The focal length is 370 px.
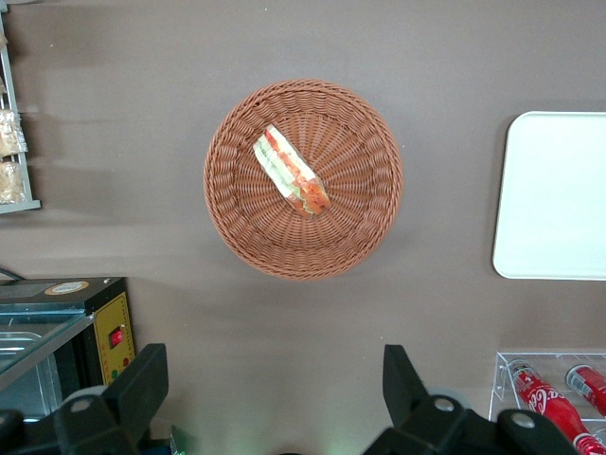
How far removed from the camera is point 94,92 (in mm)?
577

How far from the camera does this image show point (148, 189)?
605 mm

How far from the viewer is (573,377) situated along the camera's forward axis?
0.616m

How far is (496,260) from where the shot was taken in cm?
60.2

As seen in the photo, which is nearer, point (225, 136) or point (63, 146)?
point (225, 136)

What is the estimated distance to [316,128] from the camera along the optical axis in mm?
563

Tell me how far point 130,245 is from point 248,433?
1.350 feet

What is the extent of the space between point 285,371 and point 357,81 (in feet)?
1.661

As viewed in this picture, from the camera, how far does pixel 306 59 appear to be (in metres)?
0.557

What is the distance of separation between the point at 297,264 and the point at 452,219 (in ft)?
0.861

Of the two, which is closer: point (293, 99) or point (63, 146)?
point (293, 99)

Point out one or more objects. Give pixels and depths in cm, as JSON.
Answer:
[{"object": "cream tray", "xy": [554, 193], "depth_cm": 58.2}, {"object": "yellow panel", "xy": [114, 327], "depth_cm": 58.7}, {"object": "sandwich", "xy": [291, 171], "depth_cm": 47.9}, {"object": "round reddish-brown wicker basket", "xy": [368, 227], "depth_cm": 57.5}]

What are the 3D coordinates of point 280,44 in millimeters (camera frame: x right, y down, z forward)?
(-38, -285, 554)

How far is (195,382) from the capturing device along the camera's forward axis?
0.674 m

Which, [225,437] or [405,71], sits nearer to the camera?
[405,71]

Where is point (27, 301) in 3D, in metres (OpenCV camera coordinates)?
(-0.404, 0.101, 0.530)

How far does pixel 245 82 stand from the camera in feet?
1.859

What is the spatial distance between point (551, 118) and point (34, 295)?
2.743 feet
